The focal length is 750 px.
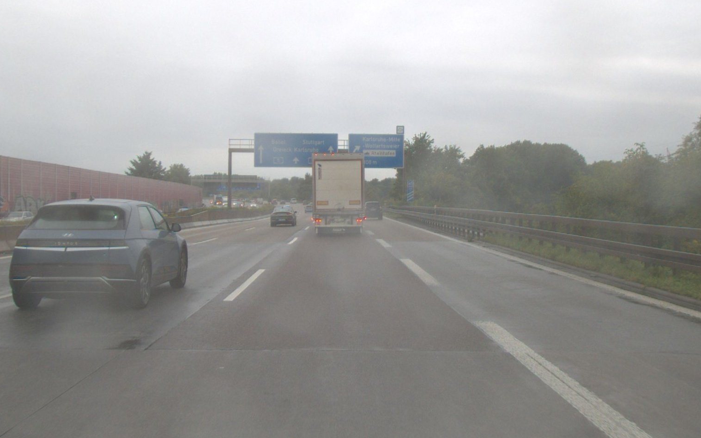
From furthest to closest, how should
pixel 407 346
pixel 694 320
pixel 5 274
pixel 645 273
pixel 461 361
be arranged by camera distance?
pixel 645 273, pixel 694 320, pixel 5 274, pixel 407 346, pixel 461 361

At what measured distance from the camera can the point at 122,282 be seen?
9.67m

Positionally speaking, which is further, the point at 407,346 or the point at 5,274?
the point at 5,274

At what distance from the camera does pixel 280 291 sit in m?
13.7

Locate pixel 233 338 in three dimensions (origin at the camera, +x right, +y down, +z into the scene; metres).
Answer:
(-1.39, 1.34, 8.85)

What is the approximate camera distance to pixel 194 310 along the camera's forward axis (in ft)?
36.4

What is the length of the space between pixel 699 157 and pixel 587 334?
49.2 feet

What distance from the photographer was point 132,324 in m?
9.60

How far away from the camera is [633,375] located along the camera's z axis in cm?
691

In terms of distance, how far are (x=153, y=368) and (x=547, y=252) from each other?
53.1ft

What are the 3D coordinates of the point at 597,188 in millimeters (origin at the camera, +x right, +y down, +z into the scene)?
(10304, -1221, 31106)

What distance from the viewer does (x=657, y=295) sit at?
13900 millimetres

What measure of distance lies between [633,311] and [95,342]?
7.61 m

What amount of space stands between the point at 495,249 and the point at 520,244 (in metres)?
0.90

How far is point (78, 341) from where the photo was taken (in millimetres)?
8730

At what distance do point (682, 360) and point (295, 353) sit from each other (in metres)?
4.03

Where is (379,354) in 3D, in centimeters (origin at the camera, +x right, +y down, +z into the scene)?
(30, 135, 780)

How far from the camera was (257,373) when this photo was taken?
7.01 m

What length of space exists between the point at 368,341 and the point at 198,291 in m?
6.03

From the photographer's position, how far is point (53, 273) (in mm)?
8989

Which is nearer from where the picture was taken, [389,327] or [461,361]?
[461,361]

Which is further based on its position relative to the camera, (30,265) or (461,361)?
(30,265)

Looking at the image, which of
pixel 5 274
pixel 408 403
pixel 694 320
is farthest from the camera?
pixel 694 320
